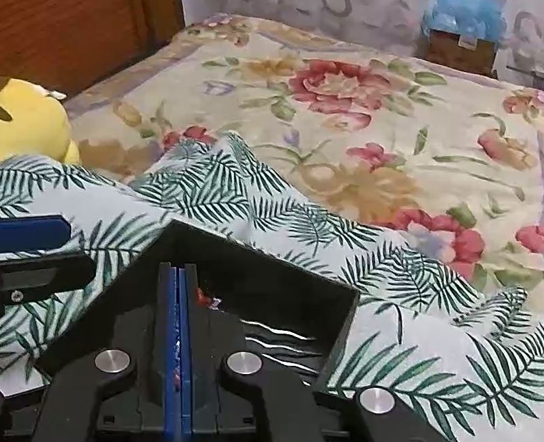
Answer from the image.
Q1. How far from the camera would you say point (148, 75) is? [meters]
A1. 1.05

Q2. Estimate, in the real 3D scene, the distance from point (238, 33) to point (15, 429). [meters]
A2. 1.35

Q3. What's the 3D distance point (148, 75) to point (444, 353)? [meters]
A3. 1.03

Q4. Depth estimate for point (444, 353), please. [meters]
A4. 0.25

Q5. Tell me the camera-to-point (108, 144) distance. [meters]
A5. 0.83

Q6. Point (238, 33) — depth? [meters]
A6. 1.25

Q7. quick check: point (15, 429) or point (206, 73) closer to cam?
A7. point (15, 429)

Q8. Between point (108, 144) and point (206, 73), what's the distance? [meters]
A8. 0.39

